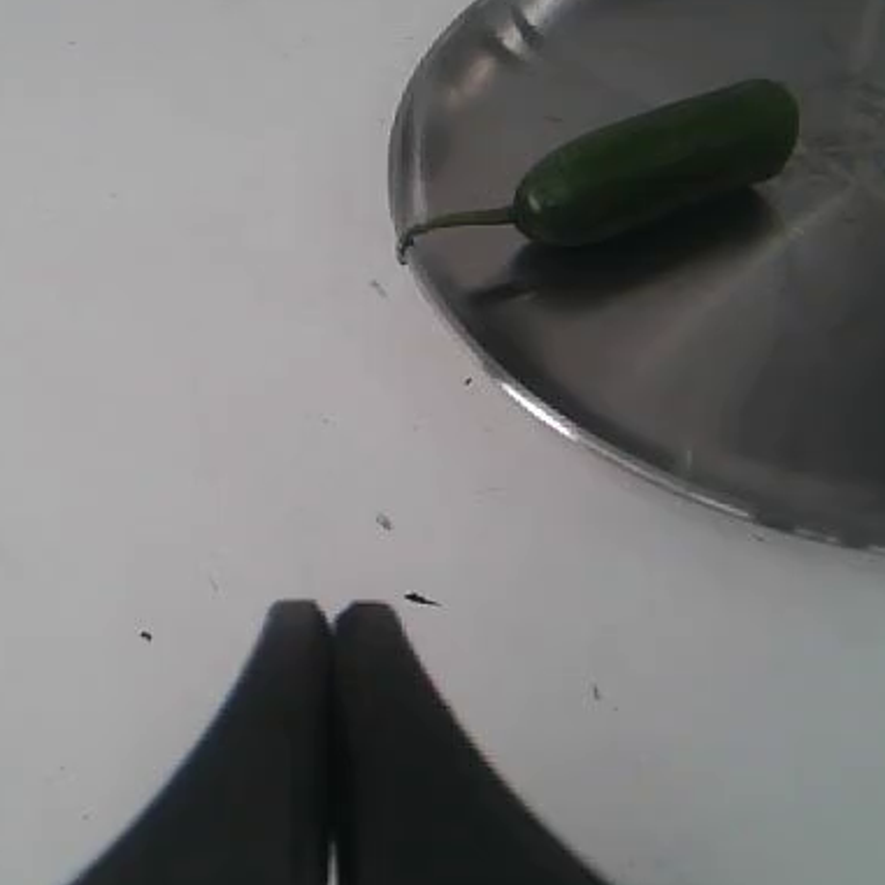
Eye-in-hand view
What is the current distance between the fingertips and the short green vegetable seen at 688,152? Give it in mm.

Roughly 218 mm.

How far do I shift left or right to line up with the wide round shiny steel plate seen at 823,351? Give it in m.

About 0.118 m to the right, I think.

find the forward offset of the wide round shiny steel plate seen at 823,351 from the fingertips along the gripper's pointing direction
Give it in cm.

15.7 cm along the approach axis.

